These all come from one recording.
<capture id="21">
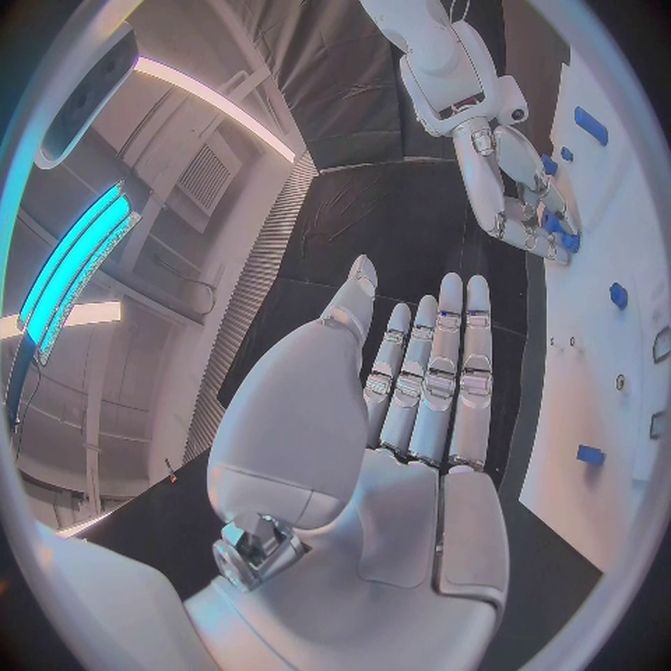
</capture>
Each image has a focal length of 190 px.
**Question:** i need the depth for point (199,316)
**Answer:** 1.553 metres, roughly.

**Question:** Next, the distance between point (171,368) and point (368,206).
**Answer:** approx 2.103 metres

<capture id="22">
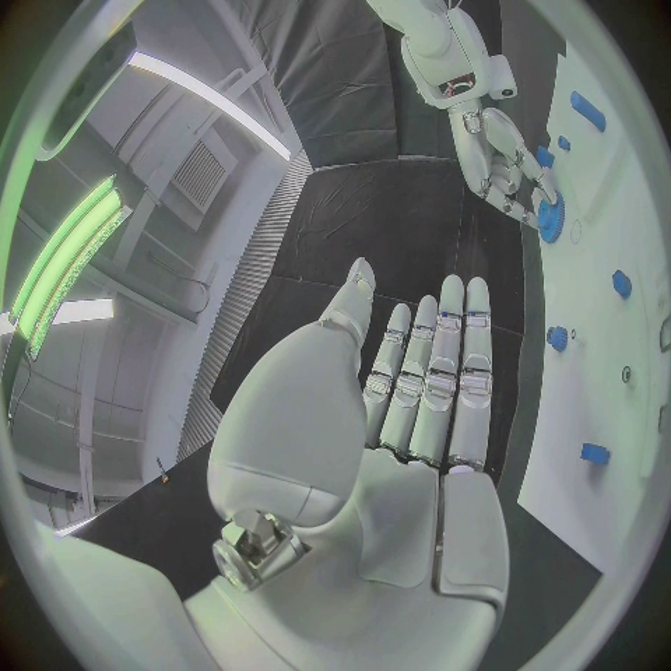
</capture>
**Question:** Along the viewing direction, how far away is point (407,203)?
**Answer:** 0.857 metres.

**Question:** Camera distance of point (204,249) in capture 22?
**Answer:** That's 1.590 metres.

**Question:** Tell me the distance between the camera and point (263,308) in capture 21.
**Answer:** 1.155 metres.

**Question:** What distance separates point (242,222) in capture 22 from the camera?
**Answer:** 1.662 metres from the camera.

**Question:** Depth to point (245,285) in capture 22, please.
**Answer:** About 1.345 metres.

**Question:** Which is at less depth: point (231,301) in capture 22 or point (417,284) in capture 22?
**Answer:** Point (417,284) in capture 22, it seems.

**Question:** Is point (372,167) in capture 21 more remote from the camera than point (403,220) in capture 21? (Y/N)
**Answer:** Y

